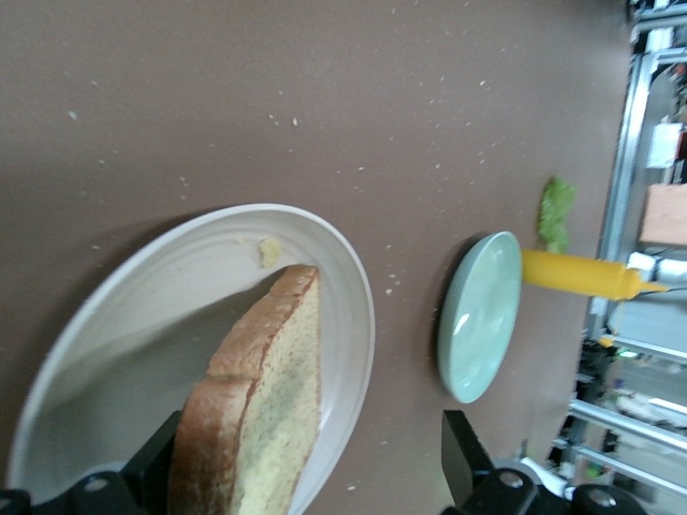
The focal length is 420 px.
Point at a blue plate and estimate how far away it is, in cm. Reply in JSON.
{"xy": [483, 297], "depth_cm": 50.2}
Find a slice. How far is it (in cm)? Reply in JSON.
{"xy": [249, 426], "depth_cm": 14.0}
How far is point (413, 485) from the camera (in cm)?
45.6
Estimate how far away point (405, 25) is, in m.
0.295
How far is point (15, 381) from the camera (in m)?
0.150
